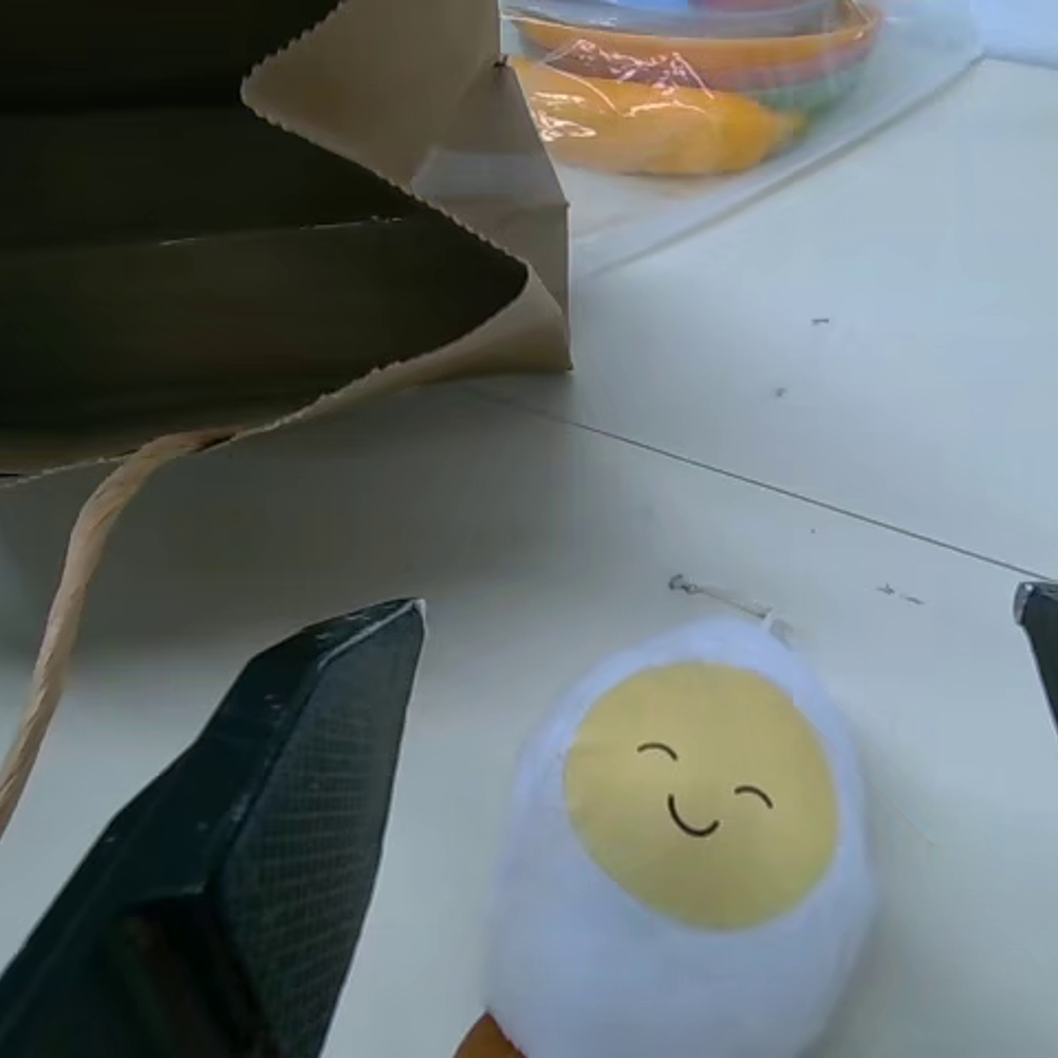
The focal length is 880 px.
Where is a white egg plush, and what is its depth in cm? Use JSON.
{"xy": [684, 904], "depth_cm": 13.1}
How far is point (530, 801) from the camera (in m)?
0.149
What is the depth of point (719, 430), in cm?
27.8
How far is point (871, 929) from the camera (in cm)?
15.9
